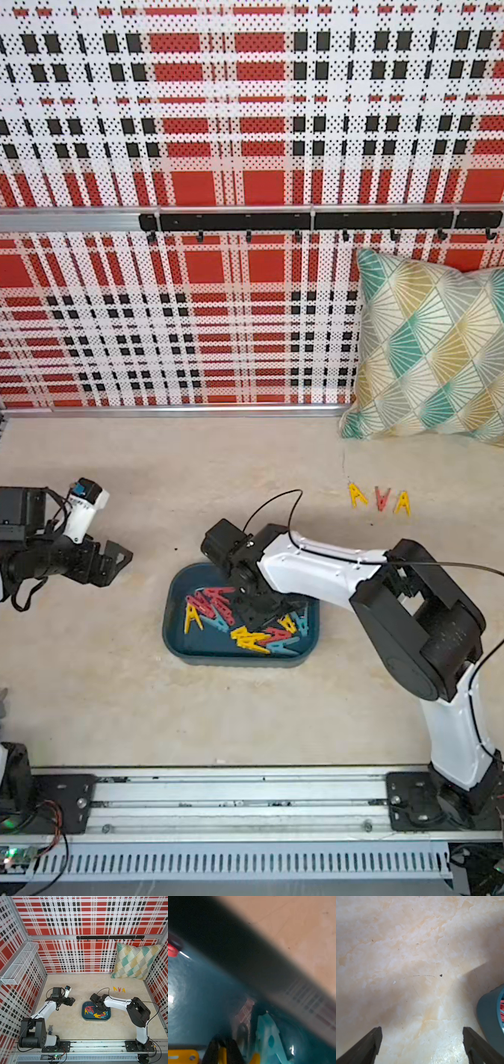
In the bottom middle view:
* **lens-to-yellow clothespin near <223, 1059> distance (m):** 0.088
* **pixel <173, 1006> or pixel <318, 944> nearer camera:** pixel <173, 1006>
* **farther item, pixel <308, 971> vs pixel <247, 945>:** pixel <308, 971>
